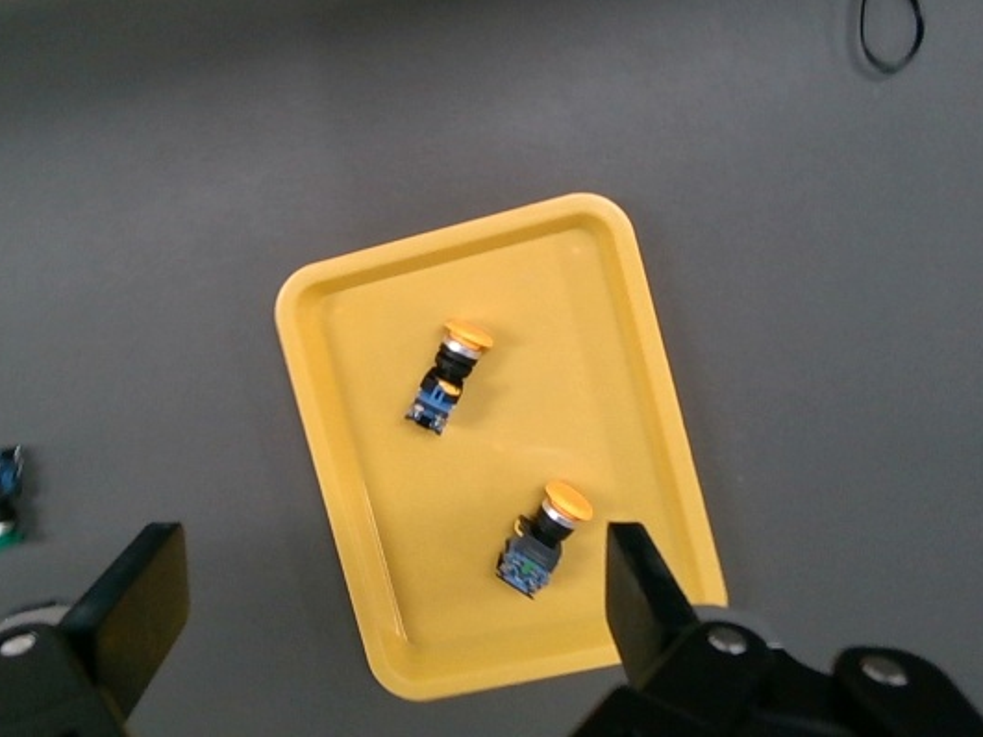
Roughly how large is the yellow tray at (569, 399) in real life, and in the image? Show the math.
Actual span ~ 33.1 cm
Edge pixels: (442, 231), (560, 672)
Span in the image = sqrt((560 - 442)**2 + (672 - 231)**2) = 457 px
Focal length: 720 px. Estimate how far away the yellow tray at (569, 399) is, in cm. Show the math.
Distance from the camera = focal length * actual span / span in the image = 720 * 33.1 / 457 = 52.1 cm
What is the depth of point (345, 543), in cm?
53.2
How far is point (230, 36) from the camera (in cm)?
55.6
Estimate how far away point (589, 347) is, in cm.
53.1
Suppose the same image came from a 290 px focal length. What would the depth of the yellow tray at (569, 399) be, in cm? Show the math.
Distance from the camera = focal length * actual span / span in the image = 290 * 33.1 / 457 = 21.0 cm
